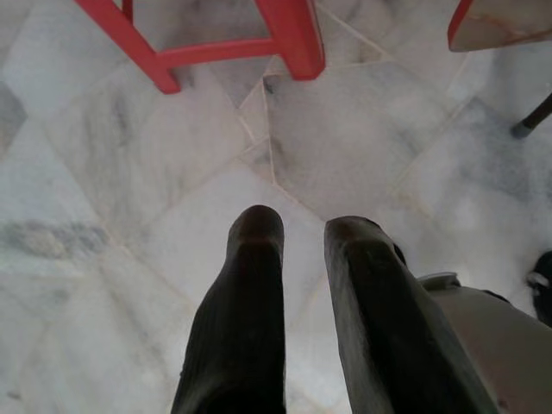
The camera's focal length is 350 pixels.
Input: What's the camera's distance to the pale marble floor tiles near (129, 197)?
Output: I'd say 71.0 centimetres.
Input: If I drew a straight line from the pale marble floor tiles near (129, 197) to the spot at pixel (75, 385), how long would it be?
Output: Straight line: 42.4 centimetres.
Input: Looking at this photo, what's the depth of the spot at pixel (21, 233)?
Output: Its depth is about 76.2 centimetres.
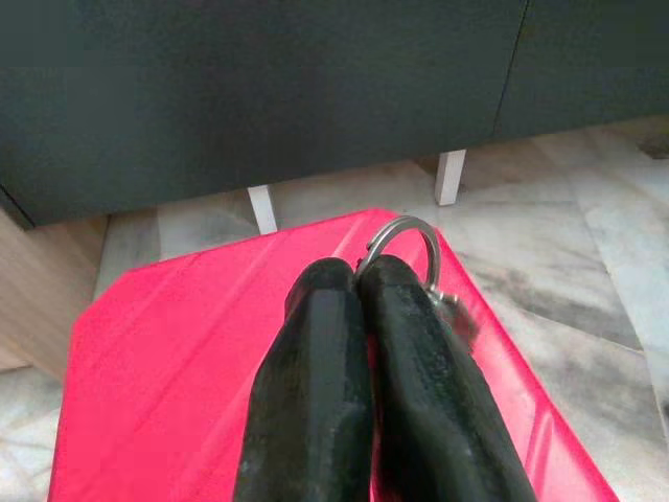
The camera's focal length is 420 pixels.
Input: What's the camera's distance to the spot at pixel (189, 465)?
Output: I'd say 20.7 centimetres.
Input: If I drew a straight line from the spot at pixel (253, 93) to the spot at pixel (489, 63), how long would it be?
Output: Straight line: 33.8 centimetres.
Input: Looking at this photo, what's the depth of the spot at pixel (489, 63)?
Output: Its depth is about 60.1 centimetres.
